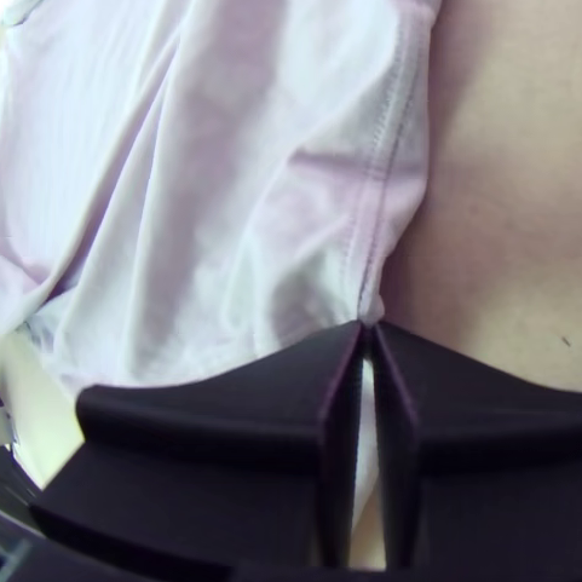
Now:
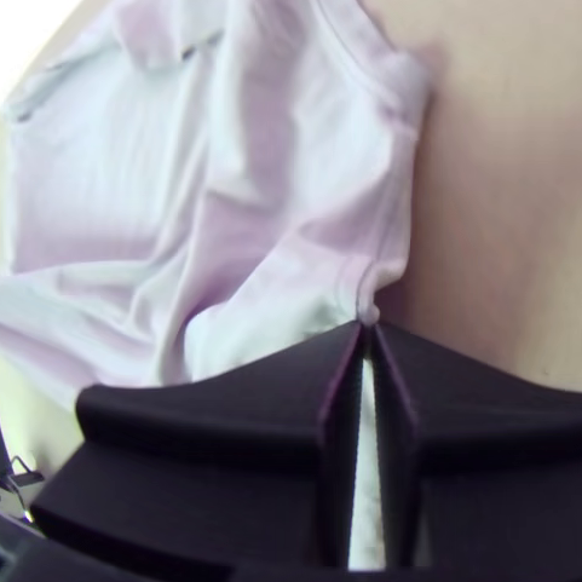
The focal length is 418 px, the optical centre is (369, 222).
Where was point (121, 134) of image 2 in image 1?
[105, 26]
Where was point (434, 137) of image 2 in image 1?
[456, 18]
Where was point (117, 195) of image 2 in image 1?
[91, 90]
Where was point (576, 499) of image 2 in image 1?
on the gripper
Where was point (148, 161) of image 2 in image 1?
[125, 51]
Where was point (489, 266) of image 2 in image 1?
[511, 185]
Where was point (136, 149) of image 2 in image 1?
[116, 39]
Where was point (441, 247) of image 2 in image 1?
[450, 153]
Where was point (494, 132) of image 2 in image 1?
[532, 20]
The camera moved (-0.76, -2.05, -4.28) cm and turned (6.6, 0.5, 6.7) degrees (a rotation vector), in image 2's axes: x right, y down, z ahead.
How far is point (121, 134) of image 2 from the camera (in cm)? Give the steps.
Match in image 1: (105, 26)
Lens distortion: too large to triangulate
Depth by eye: about 28.4 cm
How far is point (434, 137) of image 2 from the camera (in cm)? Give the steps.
Match in image 1: (456, 18)
Lens distortion: too large to triangulate
Depth by eye: about 18.2 cm
